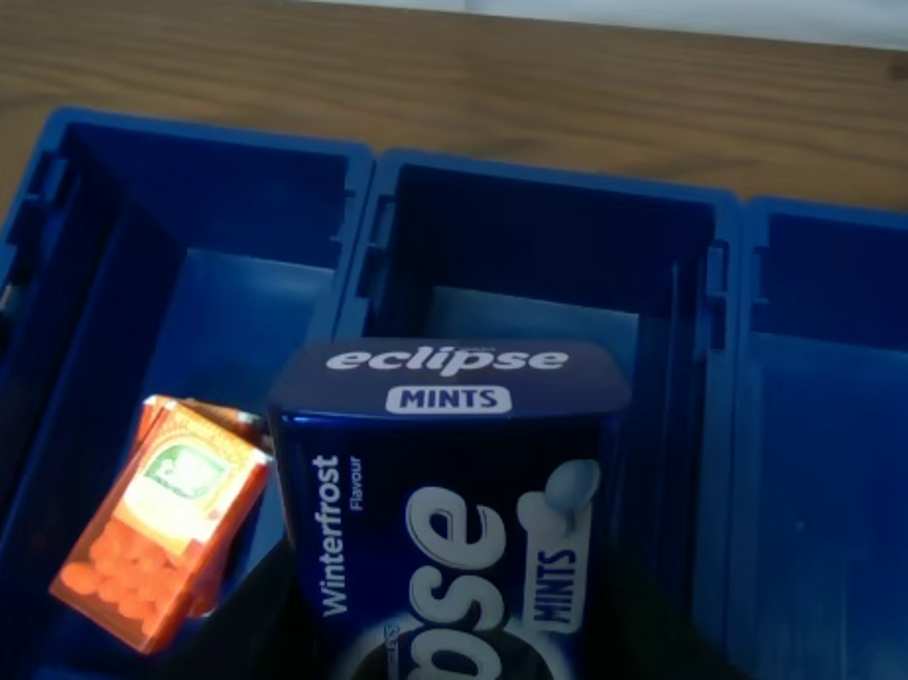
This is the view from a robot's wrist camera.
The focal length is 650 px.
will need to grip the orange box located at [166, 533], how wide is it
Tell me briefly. Close to 3.8 centimetres.
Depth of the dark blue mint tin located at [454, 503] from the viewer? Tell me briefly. Close to 6.6 centimetres.
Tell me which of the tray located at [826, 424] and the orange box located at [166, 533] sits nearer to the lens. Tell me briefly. Going with the orange box.
